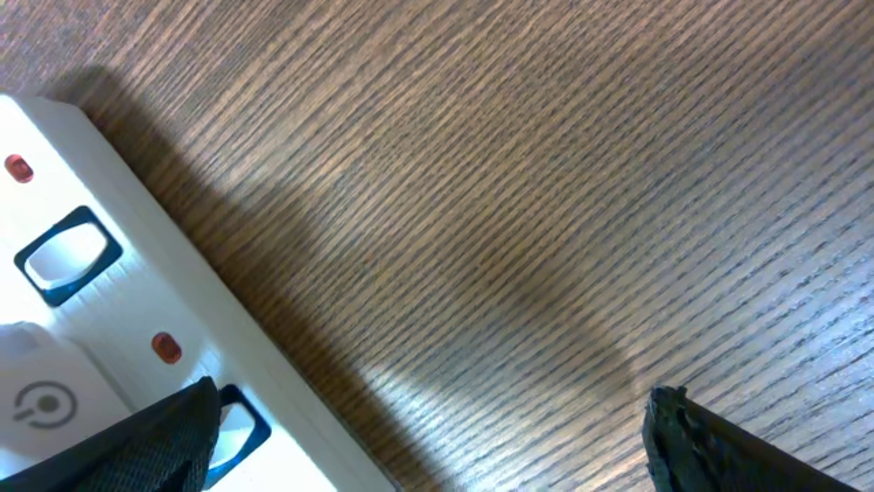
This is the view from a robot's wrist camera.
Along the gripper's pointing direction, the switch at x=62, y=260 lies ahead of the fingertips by 17 millimetres.
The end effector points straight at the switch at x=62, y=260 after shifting 84 millimetres to the left and 26 millimetres up.
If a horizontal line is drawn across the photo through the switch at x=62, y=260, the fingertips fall below it.
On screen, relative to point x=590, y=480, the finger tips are higher.
